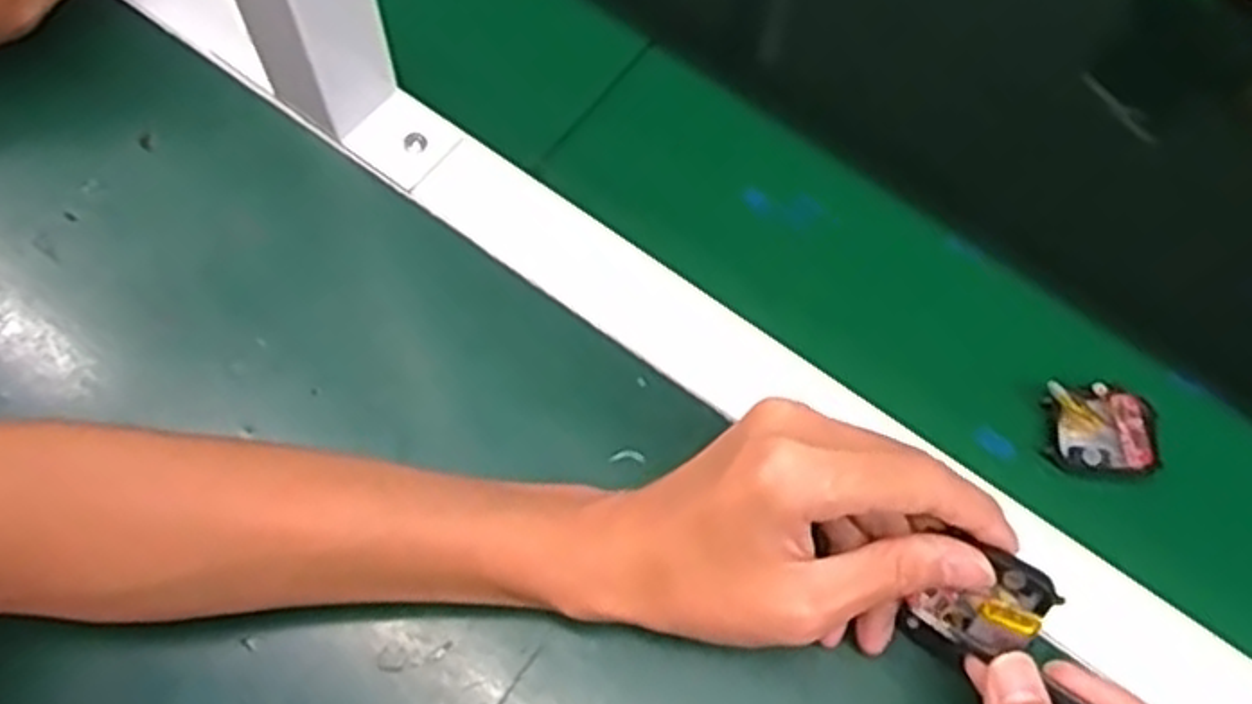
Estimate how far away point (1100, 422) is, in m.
0.43
